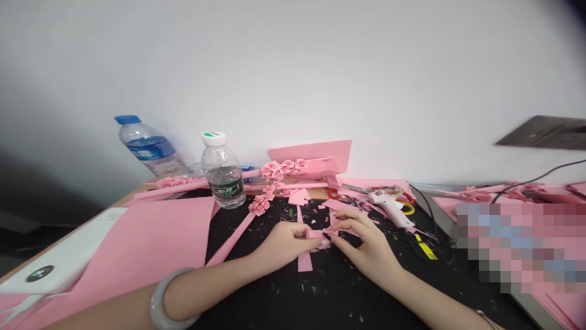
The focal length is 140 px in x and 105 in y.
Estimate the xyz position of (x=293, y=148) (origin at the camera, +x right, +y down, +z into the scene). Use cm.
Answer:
(0.2, -5.6, 36.2)

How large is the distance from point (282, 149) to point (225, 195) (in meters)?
0.19

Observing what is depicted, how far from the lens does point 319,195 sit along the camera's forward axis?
39.4 cm

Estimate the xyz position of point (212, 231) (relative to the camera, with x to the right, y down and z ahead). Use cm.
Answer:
(-15.8, 17.3, 28.4)

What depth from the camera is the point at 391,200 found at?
0.34m

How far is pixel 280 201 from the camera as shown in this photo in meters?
0.36

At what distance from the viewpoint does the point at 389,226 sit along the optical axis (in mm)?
321

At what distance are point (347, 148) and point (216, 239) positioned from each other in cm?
38.3

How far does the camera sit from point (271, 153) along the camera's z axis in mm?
374

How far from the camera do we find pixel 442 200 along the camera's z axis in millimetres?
389

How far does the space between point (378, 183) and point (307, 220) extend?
10.50 inches

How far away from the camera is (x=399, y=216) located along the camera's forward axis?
31.3cm

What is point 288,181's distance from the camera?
0.45 m

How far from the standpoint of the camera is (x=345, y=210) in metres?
0.25

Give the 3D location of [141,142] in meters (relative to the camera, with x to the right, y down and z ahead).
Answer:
(-0.299, -0.061, 0.286)

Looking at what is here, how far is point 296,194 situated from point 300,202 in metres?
0.03

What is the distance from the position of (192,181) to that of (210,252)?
0.671 feet

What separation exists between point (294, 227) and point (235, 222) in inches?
5.54
